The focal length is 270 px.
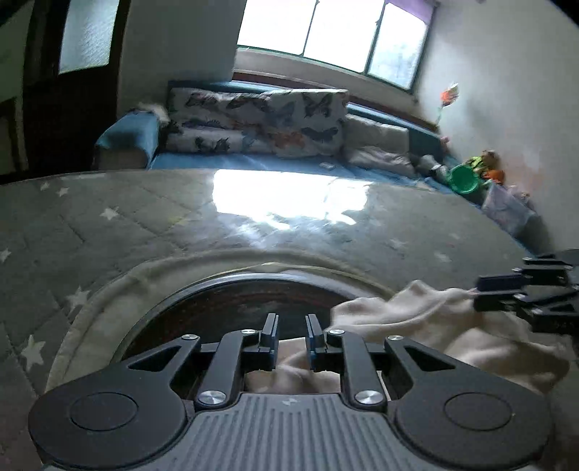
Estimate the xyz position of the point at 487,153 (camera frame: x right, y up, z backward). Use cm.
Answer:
(155.0, 78.3, -155.8)

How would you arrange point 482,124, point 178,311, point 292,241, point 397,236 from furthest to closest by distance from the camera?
1. point 482,124
2. point 397,236
3. point 292,241
4. point 178,311

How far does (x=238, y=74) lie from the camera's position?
160.5 centimetres

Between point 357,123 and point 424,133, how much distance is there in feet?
2.335

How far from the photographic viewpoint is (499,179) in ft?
4.848

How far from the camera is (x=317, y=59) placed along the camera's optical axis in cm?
201.0

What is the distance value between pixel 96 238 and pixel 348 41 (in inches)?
108.93

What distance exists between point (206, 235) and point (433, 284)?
267 mm

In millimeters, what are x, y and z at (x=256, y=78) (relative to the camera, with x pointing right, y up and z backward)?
(-250, 1300, -1669)

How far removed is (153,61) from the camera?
3.636 ft

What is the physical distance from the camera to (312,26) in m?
1.799

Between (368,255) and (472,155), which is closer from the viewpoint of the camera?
(368,255)

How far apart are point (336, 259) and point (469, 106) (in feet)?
7.732

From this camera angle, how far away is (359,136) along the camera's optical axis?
1.676m

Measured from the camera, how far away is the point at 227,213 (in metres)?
0.314

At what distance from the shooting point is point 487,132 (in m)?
1.544

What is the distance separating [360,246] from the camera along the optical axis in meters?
0.320

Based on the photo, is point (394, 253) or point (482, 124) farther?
point (482, 124)

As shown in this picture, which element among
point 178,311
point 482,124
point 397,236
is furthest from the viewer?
point 482,124

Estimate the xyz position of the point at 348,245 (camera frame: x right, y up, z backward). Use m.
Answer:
(0.070, 0.010, -0.316)

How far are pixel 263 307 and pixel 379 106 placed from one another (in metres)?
2.503

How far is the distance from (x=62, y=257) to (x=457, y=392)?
0.994 feet

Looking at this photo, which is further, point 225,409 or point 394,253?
point 394,253
